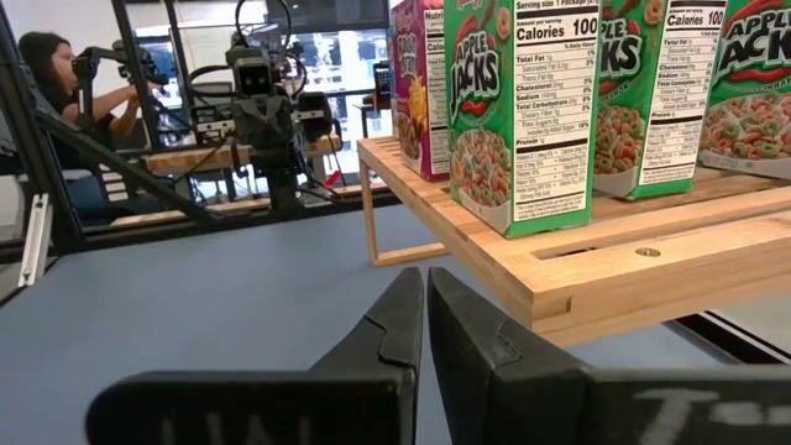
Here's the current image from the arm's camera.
1. What distance along the pointing axis separates the jaws from the green cereal box at (520, 43)?
A) 0.069 m
B) 0.123 m
A
2. I want to know the distance between the gripper fingertips and the pink Raisin Bran box at (427, 142).
A) 0.174 m
B) 0.313 m
A
3. Tool frame: the green cereal box at (520, 43)'s up/down offset from the tool axis?
A) down: 0.065 m
B) up: 0.065 m
B
4. left/right distance from the fingertips to the green cereal box at (520, 43)
A) right: 0.038 m
B) left: 0.038 m
A
